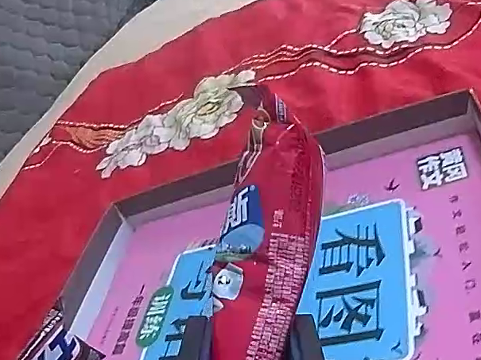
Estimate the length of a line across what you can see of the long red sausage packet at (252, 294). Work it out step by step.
Actual size: about 2.0 cm
Endpoints: (213, 289), (298, 301)
Size in the image = sqrt((298 - 213)^2 + (301 - 289)^2) = 86 px
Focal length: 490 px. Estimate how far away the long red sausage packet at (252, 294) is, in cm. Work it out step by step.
Depth = focal length * actual size / size in the image = 490 * 2.0 / 86 = 11.4 cm
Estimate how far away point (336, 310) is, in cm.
25.2
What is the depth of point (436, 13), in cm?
42.4
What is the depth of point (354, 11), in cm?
50.8
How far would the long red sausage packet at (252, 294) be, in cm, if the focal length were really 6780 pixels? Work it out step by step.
Depth = focal length * actual size / size in the image = 6780 * 2.0 / 86 = 157.7 cm
